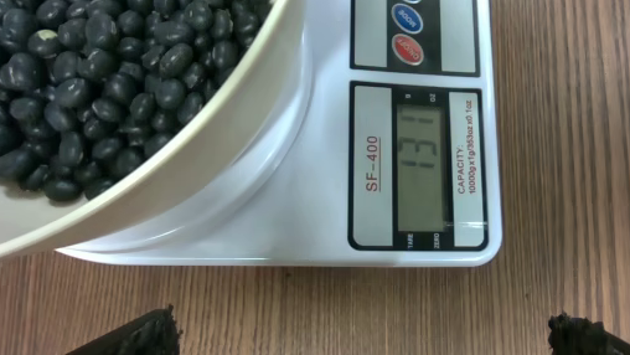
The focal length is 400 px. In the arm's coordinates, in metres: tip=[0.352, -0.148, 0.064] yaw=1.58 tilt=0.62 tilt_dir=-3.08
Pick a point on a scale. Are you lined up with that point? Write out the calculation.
Scale: pixel (361, 185)
Where the gripper would land if it went straight down: (377, 300)
Error right in the image ~ -0.007 m
Error up in the image ~ 0.046 m
Image right, in the arm's axes = (cos(yaw), sin(yaw)) = (cos(1.58), sin(1.58)) = (-0.009, 1.000)
Image up, in the arm's axes = (-sin(yaw), cos(yaw)) = (-1.000, -0.009)
Move = error right * image right + error up * image up = -0.007 * (-0.009, 1.000) + 0.046 * (-1.000, -0.009) = (-0.046, -0.007) m
Goal = tip + move = (0.352, -0.148) + (-0.046, -0.007) = (0.306, -0.155) m
Distance to move = sqrt((-0.046)**2 + (-0.007)**2) = 0.047 m
Lined up (within 0.02 m)? 0.047 >= 0.02, so no
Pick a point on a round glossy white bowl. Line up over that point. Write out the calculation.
Round glossy white bowl: pixel (201, 152)
Where the gripper would land if it went straight down: (377, 300)
Error right in the image ~ -0.034 m
Error up in the image ~ 0.039 m
Image right, in the arm's axes = (cos(yaw), sin(yaw)) = (cos(1.58), sin(1.58)) = (-0.009, 1.000)
Image up, in the arm's axes = (-sin(yaw), cos(yaw)) = (-1.000, -0.009)
Move = error right * image right + error up * image up = -0.034 * (-0.009, 1.000) + 0.039 * (-1.000, -0.009) = (-0.039, -0.034) m
Goal = tip + move = (0.352, -0.148) + (-0.039, -0.034) = (0.313, -0.182) m
Distance to move = sqrt((-0.039)**2 + (-0.034)**2) = 0.052 m
Lined up before moving (within 0.02 m)? 0.052 >= 0.02, so no
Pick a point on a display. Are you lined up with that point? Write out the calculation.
Display: pixel (418, 118)
Where the gripper would land if it went straight down: (377, 300)
Error right in the image ~ 0.016 m
Error up in the image ~ 0.075 m
Image right, in the arm's axes = (cos(yaw), sin(yaw)) = (cos(1.58), sin(1.58)) = (-0.009, 1.000)
Image up, in the arm's axes = (-sin(yaw), cos(yaw)) = (-1.000, -0.009)
Move = error right * image right + error up * image up = 0.016 * (-0.009, 1.000) + 0.075 * (-1.000, -0.009) = (-0.075, 0.015) m
Goal = tip + move = (0.352, -0.148) + (-0.075, 0.015) = (0.277, -0.133) m
Distance to move = sqrt((-0.075)**2 + 0.015**2) = 0.076 m
Lined up (within 0.02 m)? 0.076 >= 0.02, so no
